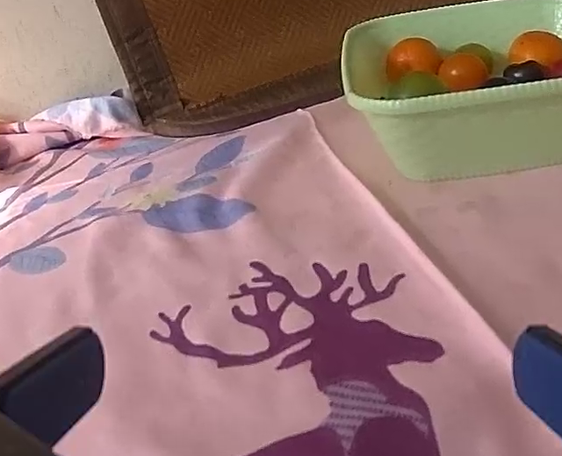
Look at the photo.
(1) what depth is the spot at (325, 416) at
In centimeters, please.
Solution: Somewhere near 22.2 centimeters.
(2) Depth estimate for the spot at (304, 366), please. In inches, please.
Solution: I'd estimate 9.6 inches.
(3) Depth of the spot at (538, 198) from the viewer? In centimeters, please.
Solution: About 29.8 centimeters.
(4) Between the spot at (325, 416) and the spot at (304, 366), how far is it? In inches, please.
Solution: Roughly 1.1 inches in a straight line.
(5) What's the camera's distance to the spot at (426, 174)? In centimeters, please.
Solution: About 33.0 centimeters from the camera.
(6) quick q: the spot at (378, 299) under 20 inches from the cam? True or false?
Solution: true
